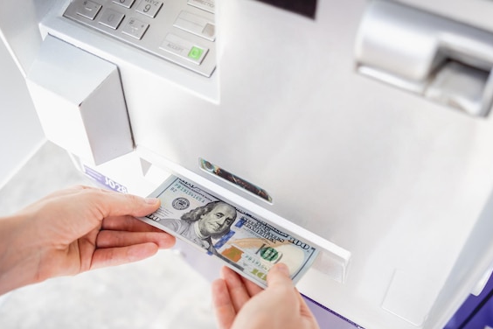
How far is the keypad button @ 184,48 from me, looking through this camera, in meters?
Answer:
0.697 m
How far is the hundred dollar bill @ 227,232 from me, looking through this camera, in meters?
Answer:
0.751 m
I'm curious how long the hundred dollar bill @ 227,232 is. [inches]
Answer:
6.4 in
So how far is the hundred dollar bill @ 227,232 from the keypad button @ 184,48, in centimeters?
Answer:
17.5 cm
